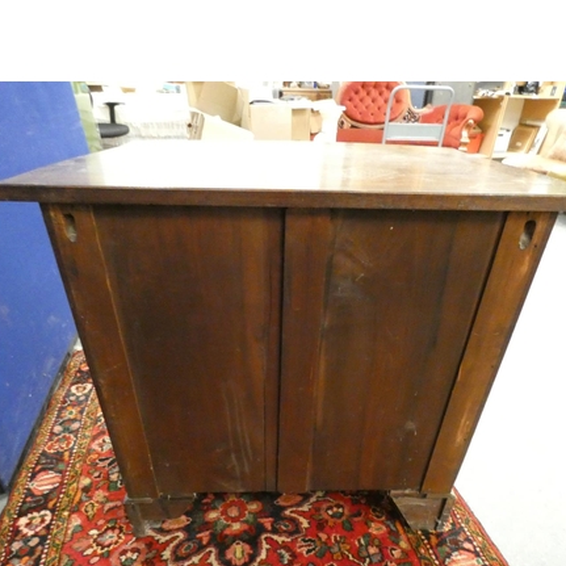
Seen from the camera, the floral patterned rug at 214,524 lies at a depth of 110 centimeters.
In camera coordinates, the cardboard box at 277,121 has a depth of 285 centimeters.
